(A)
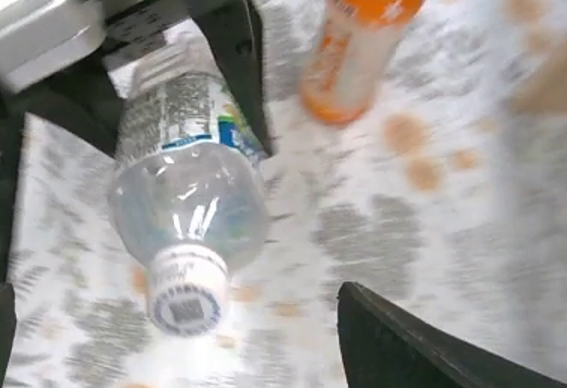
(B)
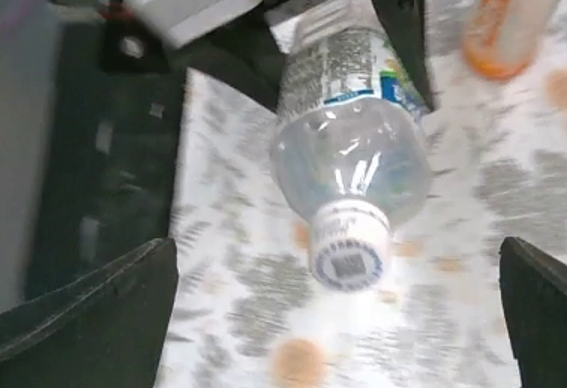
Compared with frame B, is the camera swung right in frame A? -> yes
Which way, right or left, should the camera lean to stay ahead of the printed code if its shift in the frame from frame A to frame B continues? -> right
